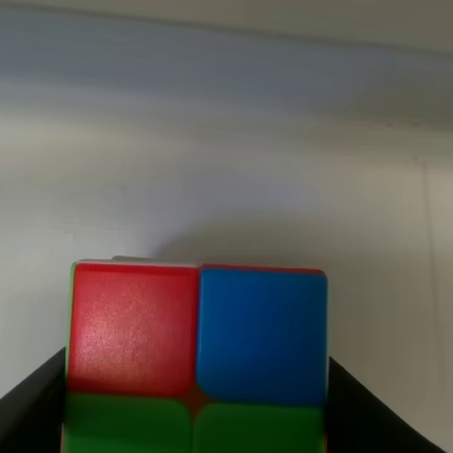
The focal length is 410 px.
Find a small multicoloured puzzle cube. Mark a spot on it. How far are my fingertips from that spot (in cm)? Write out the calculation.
Where the fingertips would meet: at (195, 357), depth ≈ 9.9 cm
Small multicoloured puzzle cube: at (198, 354), depth ≈ 7.7 cm
Forward = object depth - fingertip depth = 7.7 - 9.9 = -2.2 cm
Right of the fingertips ≈ 0.0 cm
Down from the fingertips ≈ -0.7 cm
Total distance = √(forward² + right² + down²) = √((-2.2)² + 0.0² + (-0.7)²) = 2.3 cm
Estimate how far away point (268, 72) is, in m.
0.18
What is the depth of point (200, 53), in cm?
18.4
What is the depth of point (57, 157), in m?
0.16
